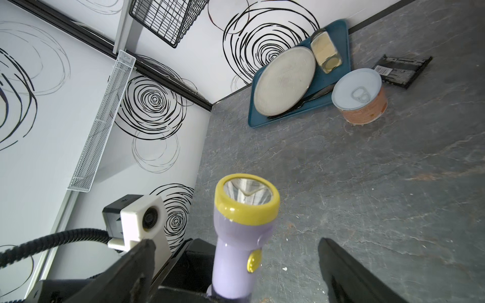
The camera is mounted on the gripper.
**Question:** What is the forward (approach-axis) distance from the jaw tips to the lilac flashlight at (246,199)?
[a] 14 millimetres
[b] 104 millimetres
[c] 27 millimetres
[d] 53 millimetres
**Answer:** c

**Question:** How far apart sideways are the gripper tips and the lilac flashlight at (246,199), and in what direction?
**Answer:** right: 5 millimetres

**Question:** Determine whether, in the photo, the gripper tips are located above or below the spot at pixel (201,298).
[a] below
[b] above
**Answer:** b

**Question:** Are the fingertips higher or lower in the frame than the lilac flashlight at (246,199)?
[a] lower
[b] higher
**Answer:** a

